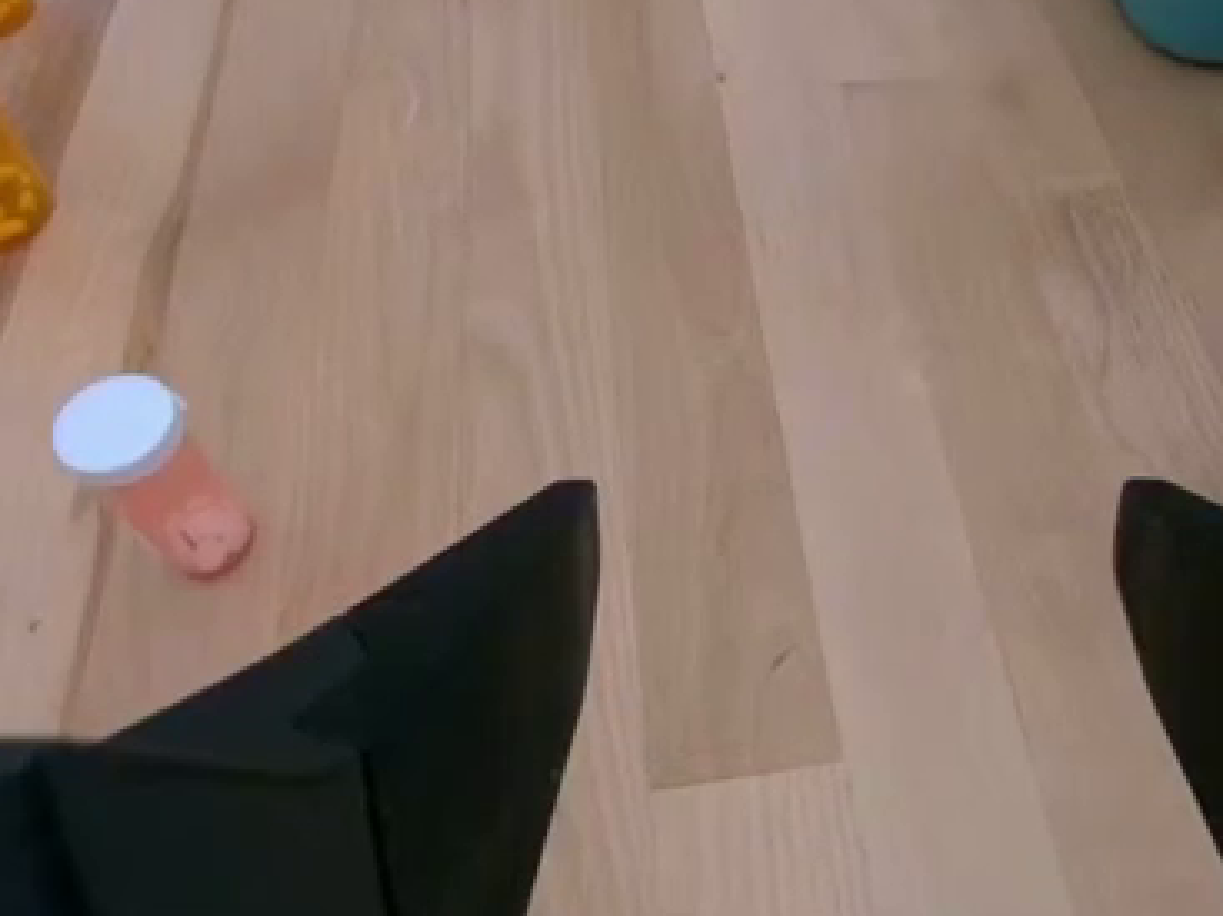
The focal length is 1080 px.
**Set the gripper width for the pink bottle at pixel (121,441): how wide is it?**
23 mm

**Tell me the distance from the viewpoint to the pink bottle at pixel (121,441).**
241 mm

